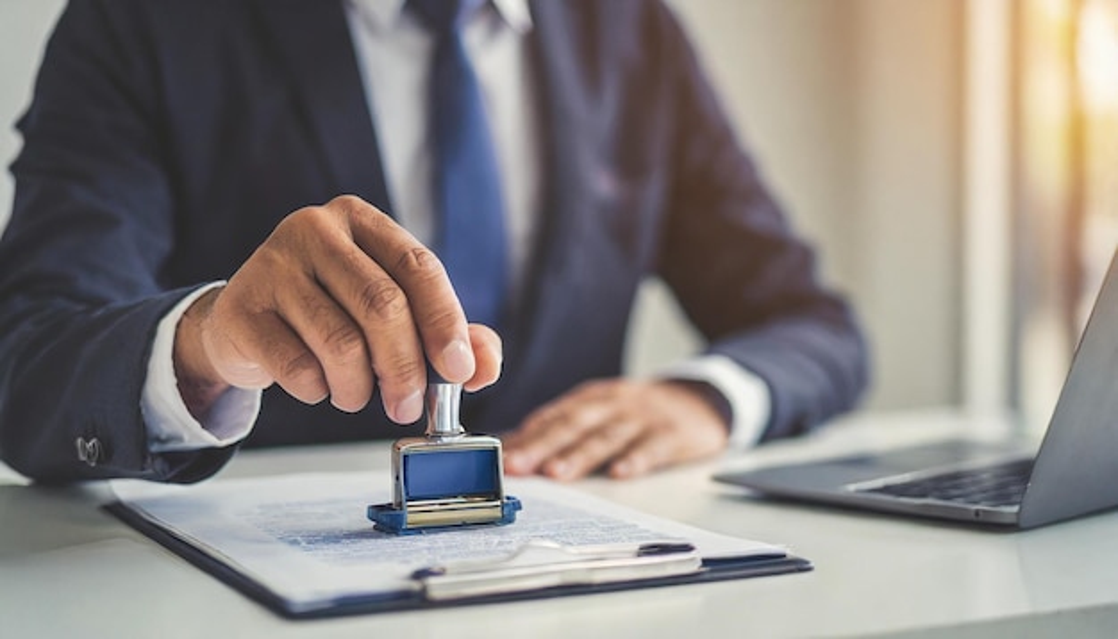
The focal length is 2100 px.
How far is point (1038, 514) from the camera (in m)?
1.006
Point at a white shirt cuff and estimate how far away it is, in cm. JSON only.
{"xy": [172, 406], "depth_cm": 106.7}
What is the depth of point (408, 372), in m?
0.919
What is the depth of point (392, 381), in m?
0.922
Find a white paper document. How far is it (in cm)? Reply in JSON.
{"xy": [365, 559], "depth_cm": 88.2}
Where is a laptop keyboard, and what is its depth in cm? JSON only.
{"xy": [967, 484], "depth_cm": 111.1}
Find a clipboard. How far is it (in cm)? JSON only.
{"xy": [486, 577], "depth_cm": 84.1}
